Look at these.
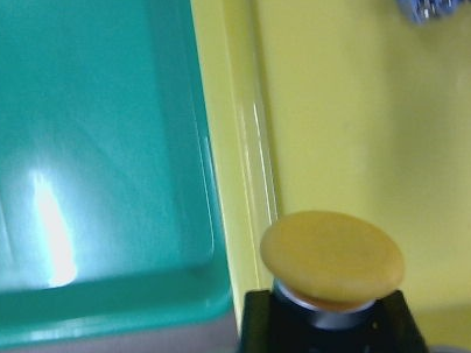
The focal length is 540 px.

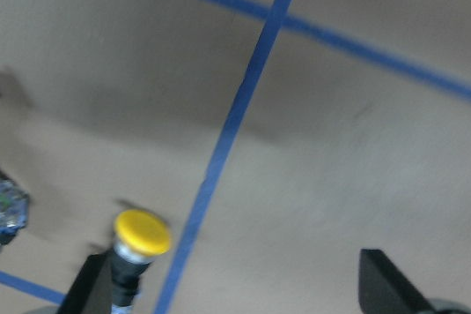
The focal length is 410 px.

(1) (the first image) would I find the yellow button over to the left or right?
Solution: right
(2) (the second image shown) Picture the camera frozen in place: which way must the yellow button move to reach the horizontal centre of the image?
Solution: right
